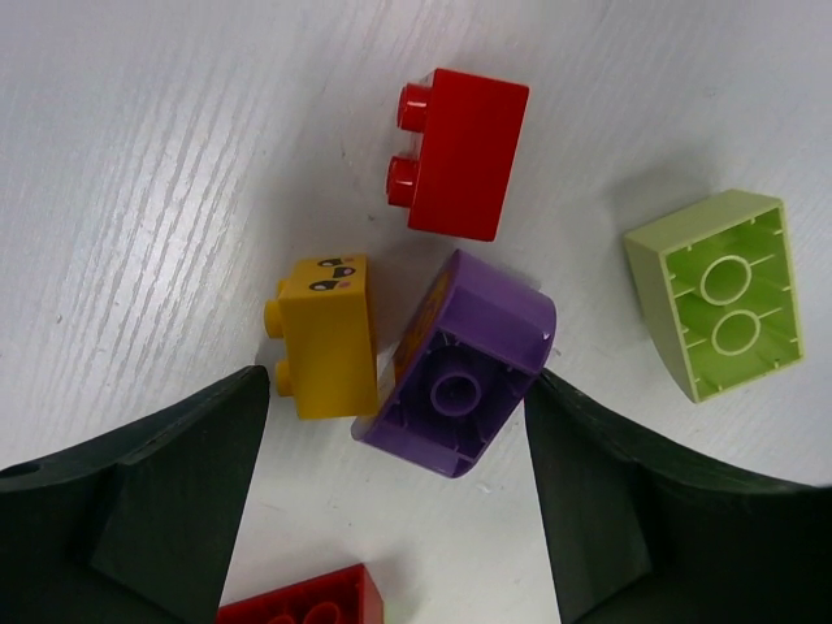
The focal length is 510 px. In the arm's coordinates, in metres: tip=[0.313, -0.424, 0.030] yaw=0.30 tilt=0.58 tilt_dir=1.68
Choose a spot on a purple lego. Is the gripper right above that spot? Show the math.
Purple lego: pixel (462, 371)
Where the gripper would land: (392, 377)
Error right in the picture ~ 0.016 m
Error up in the picture ~ 0.011 m
Picture right, in the arm's axes = (cos(yaw), sin(yaw)) = (cos(0.30), sin(0.30)) = (0.955, 0.296)
Picture up, in the arm's axes = (-sin(yaw), cos(yaw)) = (-0.296, 0.955)
Move = error right * picture right + error up * picture up = 0.016 * (0.955, 0.296) + 0.011 * (-0.296, 0.955) = (0.012, 0.015) m
Target = tip + move = (0.313, -0.424) + (0.012, 0.015) = (0.325, -0.409) m
Length of the move = sqrt(0.012**2 + 0.015**2) = 0.019 m
Lined up (within 0.02 m)? 0.019 < 0.02, so yes
